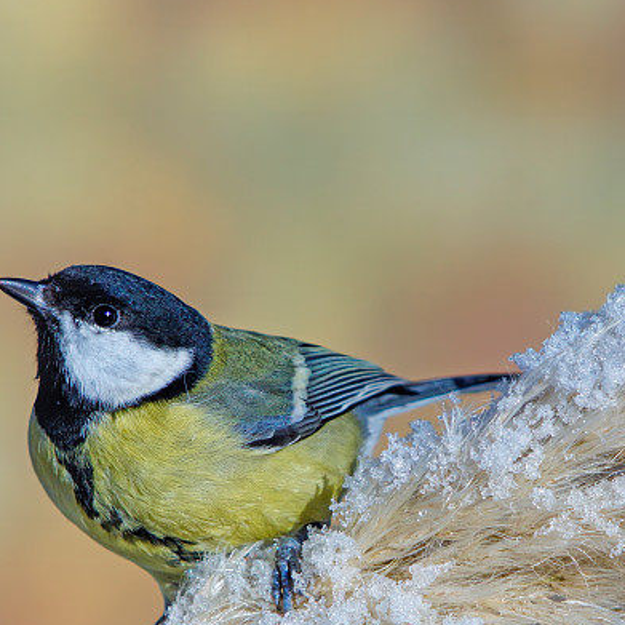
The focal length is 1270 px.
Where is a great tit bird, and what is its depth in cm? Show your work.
Location: (192, 429)
Edges: (39, 390), (499, 386)
Apparent size = √((499 − 39)² + (390 − 386)²) = 460 px
Actual size ≈ 9.6 cm
Depth = focal length × actual size ÷ apparent size = 1270 × 9.6 ÷ 460 = 26.5 cm
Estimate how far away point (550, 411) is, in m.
0.199
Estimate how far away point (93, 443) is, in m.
0.258
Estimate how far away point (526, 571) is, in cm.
19.9
